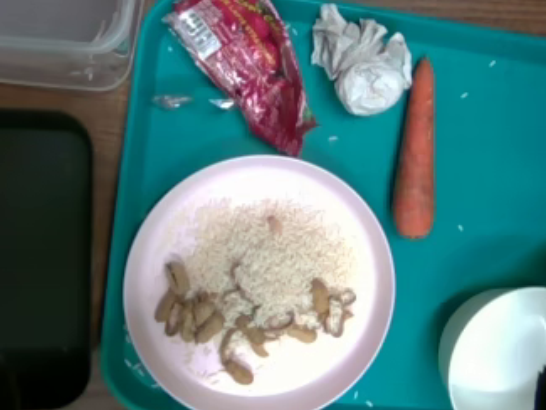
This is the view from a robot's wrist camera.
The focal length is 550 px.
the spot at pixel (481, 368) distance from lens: 39.8 cm.
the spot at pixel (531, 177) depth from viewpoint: 41.8 cm.
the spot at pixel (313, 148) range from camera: 39.2 cm.
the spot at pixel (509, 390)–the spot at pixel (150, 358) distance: 26.1 cm.
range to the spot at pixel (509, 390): 40.2 cm.
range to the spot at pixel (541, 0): 41.4 cm.
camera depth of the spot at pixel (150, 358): 37.1 cm.
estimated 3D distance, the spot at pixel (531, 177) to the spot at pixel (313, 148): 17.3 cm.
